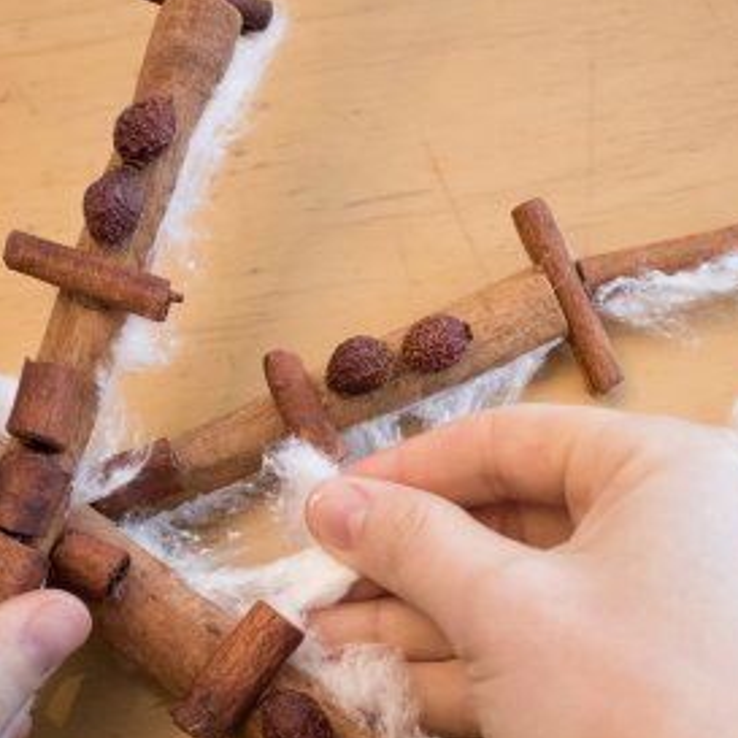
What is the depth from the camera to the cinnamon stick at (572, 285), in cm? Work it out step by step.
Edges: (526, 200), (613, 390)
Real size across the line of sight ≈ 4.0 cm
Size in the image = √((613 − 526)² + (390 − 200)²) = 209 px
Focal length ≈ 1700 px
Depth = focal length × real size / size in the image = 1700 × 4.0 / 209 = 32.5 cm
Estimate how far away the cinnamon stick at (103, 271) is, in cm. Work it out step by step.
Edges: (5, 242), (180, 303)
Real size across the line of sight ≈ 3.2 cm
Size in the image = √((180 − 5)² + (303 − 242)²) = 185 px
Depth = focal length × real size / size in the image = 1700 × 3.2 / 185 = 29.4 cm
